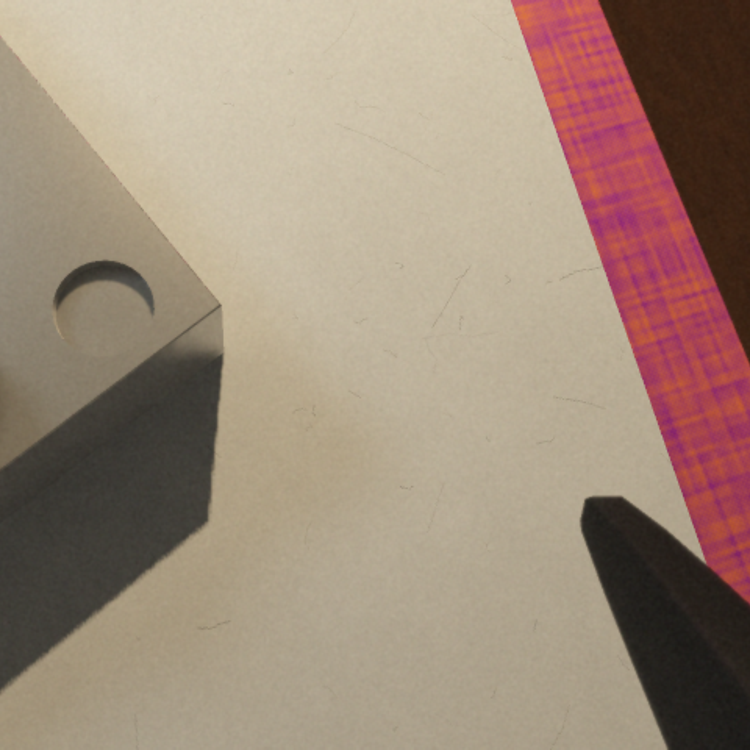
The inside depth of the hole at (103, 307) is 0.004 metres.
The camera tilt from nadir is 15 deg.
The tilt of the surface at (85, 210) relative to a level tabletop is 0 deg.
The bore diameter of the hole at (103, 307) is 0.026 metres.
